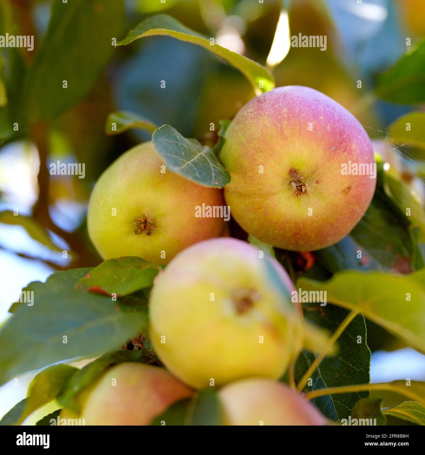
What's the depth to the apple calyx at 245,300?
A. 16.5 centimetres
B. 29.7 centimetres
B. 29.7 centimetres
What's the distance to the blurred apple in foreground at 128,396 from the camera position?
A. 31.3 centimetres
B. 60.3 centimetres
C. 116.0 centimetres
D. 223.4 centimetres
A. 31.3 centimetres
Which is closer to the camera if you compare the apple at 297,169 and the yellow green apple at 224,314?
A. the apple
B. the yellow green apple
B. the yellow green apple
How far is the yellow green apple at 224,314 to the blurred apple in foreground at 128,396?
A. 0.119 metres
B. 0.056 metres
B. 0.056 metres
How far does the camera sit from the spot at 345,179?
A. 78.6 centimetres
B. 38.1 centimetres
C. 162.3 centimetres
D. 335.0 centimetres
B. 38.1 centimetres
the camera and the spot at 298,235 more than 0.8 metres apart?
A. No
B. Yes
A. No
